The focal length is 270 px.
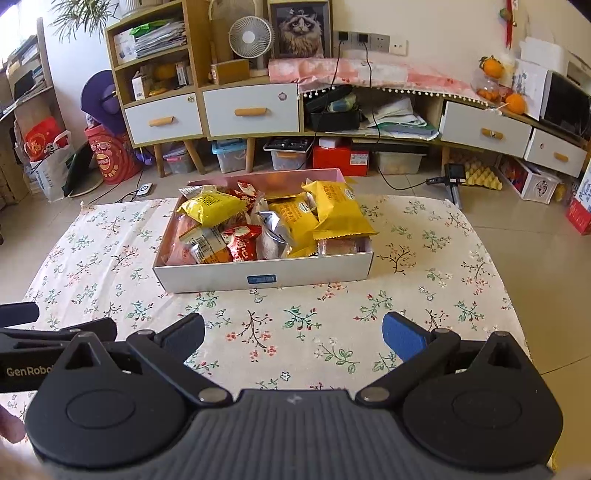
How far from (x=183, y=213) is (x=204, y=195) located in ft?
0.160

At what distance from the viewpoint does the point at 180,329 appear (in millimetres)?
101

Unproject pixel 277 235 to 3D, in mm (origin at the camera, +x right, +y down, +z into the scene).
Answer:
(-18, -18, 312)

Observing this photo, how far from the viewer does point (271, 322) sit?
0.285m

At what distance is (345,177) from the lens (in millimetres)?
1103

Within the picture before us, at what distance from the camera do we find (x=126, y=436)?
0.037m

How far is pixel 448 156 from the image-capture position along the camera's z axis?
1.006 meters

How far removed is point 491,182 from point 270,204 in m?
1.214

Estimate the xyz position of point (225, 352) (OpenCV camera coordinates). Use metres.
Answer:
(-0.068, 0.102, 0.260)

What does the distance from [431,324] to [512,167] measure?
4.494 ft

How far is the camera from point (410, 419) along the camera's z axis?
4.6 centimetres

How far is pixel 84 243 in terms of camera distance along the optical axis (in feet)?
1.321

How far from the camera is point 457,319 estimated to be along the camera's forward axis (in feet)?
0.888

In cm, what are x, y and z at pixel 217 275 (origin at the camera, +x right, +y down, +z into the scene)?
(-8.4, 2.7, 29.7)

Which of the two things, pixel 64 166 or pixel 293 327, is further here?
pixel 64 166

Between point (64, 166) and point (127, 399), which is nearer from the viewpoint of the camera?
point (127, 399)

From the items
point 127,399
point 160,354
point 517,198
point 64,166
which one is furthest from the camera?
point 64,166

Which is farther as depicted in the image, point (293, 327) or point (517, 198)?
point (517, 198)

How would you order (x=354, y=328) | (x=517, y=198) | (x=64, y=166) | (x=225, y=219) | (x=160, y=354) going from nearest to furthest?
1. (x=160, y=354)
2. (x=354, y=328)
3. (x=225, y=219)
4. (x=517, y=198)
5. (x=64, y=166)

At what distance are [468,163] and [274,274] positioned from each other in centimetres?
128.9

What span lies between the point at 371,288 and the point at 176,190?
105.1 cm

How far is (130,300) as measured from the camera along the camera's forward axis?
1.030ft

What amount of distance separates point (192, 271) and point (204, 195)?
9.9cm
